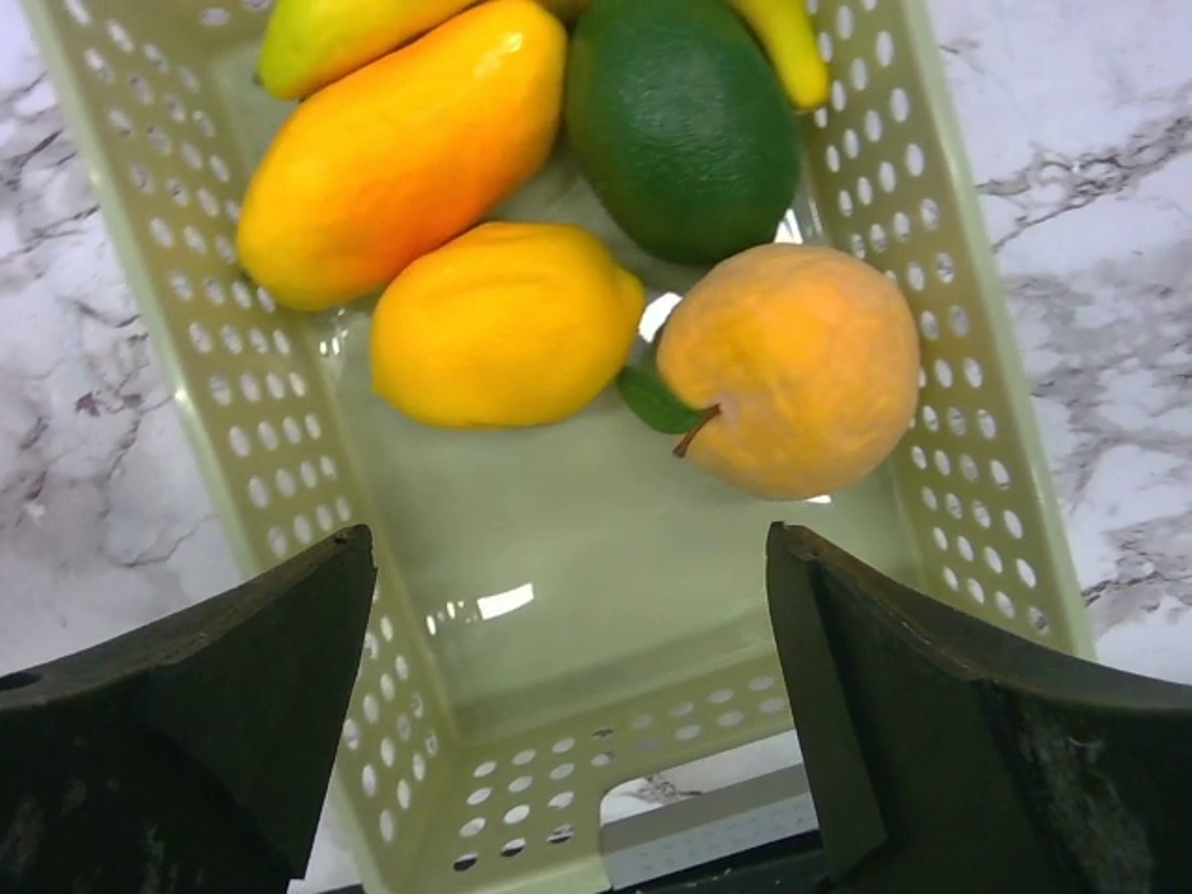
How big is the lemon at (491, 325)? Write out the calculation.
Physical size ≈ 7.8 cm
Opposite edges: (373, 325), (636, 325)
Size in the image = 636 - 373 = 263 px
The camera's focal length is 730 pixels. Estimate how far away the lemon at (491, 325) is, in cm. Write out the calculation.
Distance = focal length × physical size / size in the image = 730 × 7.8 / 263 = 21.7 cm
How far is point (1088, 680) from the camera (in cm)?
7.0
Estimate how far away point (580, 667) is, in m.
0.28
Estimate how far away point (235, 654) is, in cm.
9.3
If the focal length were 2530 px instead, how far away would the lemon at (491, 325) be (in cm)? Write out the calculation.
Distance = focal length × physical size / size in the image = 2530 × 7.8 / 263 = 75.0 cm
